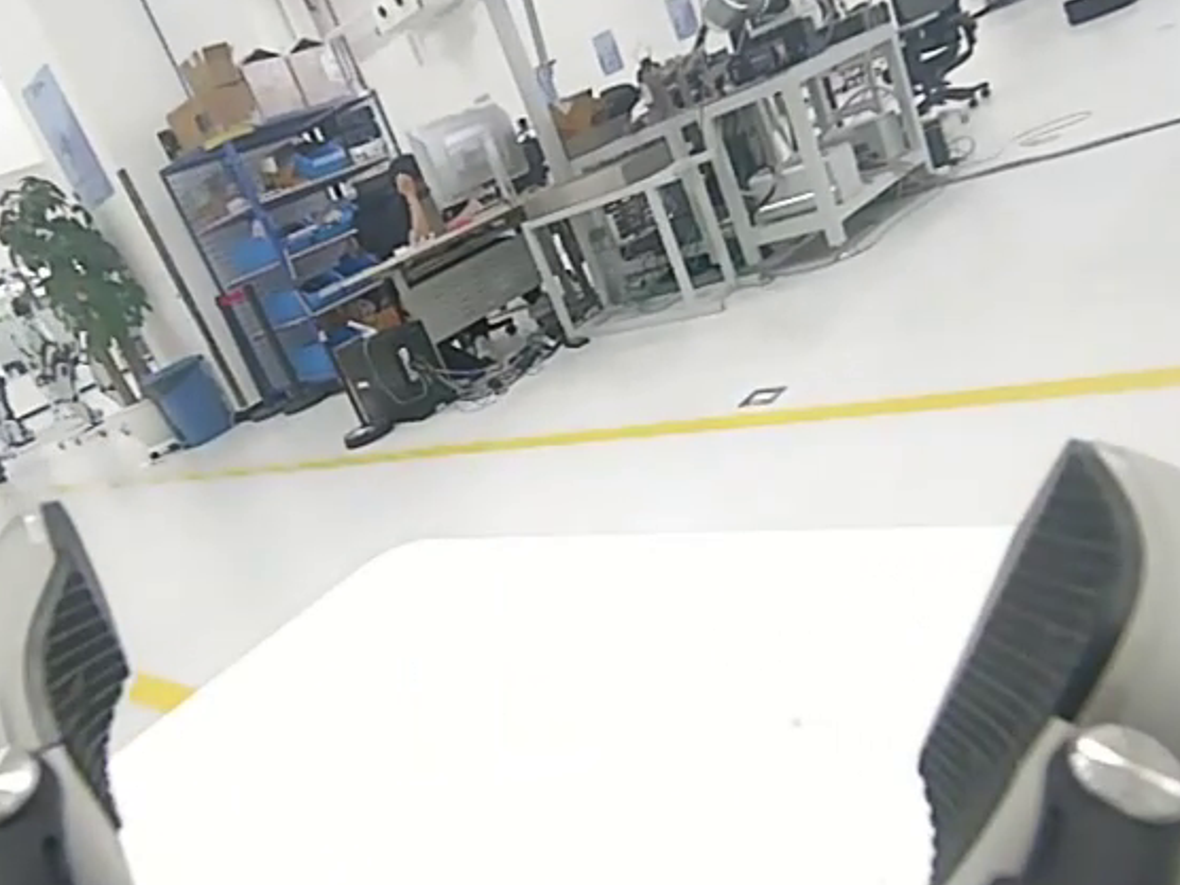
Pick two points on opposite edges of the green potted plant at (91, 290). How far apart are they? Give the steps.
Physical size ≈ 126.7 cm
Opposite edges: (8, 192), (148, 357)
Apparent size = √((148 - 8)² + (357 - 192)²) = 216 px
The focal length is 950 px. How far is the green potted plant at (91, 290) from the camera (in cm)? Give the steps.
Distance from the camera = focal length × physical size / apparent size = 950 × 126.7 / 216 = 557.2 cm
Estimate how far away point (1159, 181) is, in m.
3.212
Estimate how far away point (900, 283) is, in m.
3.362
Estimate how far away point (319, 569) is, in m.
3.017
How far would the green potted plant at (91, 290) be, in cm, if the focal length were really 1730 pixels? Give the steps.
Distance from the camera = focal length × physical size / apparent size = 1730 × 126.7 / 216 = 1014.8 cm
